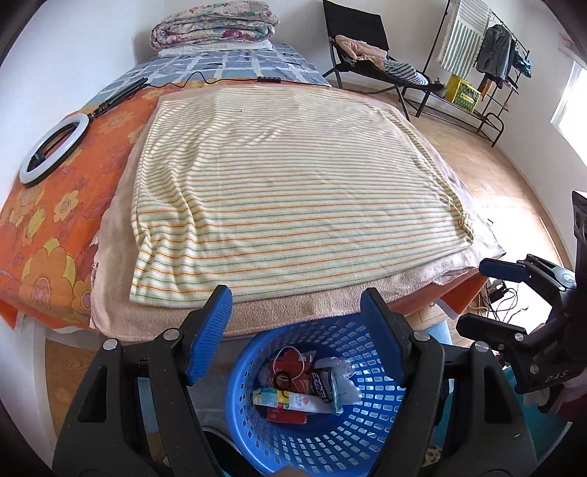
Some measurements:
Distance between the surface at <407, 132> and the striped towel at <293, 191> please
40.4 centimeters.

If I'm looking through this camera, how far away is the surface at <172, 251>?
20.9 centimeters.

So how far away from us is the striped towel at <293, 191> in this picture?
28.1 centimeters.

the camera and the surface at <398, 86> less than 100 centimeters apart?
Nope.

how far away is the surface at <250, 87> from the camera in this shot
44.5 centimeters.

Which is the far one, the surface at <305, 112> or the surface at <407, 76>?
The surface at <407, 76>.

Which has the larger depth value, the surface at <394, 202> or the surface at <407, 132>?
The surface at <407, 132>.

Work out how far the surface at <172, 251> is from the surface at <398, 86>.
175.3 centimeters.

